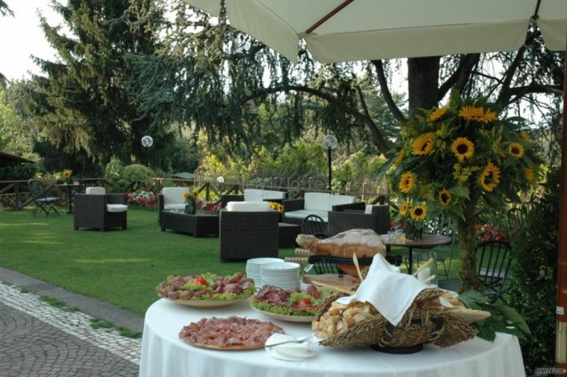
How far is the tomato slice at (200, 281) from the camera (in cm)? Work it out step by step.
Edges: (191, 280), (207, 284)
Real size ≈ 7.5 cm
Apparent size = √((207 - 191)² + (284 - 280)²) = 16 px
Focal length ≈ 570 px
Depth = focal length · real size / apparent size = 570 · 7.5 / 16 = 267.2 cm
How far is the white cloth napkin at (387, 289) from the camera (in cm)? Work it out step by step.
Edges: (381, 254), (343, 304)
Real size ≈ 19.4 cm
Apparent size = √((381 - 343)² + (304 - 254)²) = 63 px
Depth = focal length · real size / apparent size = 570 · 19.4 / 63 = 175.5 cm
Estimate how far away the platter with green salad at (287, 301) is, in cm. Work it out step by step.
Edges: (252, 296), (332, 295)
Real size ≈ 31.6 cm
Apparent size = √((332 - 252)² + (296 - 295)²) = 80 px
Depth = focal length · real size / apparent size = 570 · 31.6 / 80 = 225.2 cm
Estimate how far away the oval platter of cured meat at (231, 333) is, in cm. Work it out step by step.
Edges: (179, 332), (283, 332)
Real size ≈ 36.4 cm
Apparent size = 283 - 179 = 104 px
Depth = focal length · real size / apparent size = 570 · 36.4 / 104 = 199.5 cm
